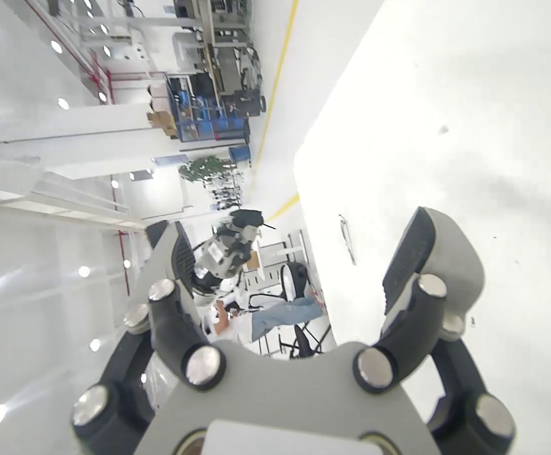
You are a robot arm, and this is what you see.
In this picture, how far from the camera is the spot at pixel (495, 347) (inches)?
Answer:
Roughly 8.5 inches.
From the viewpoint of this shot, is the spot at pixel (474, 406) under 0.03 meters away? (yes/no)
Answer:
no
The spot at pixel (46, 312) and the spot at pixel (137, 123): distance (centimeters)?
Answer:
382.1 centimeters or so.
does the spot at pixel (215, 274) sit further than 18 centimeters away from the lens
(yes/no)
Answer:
yes
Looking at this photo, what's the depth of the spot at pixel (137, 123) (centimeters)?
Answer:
Depth: 485.9 centimeters.
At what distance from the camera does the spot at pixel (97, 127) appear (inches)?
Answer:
I'd estimate 185.4 inches.
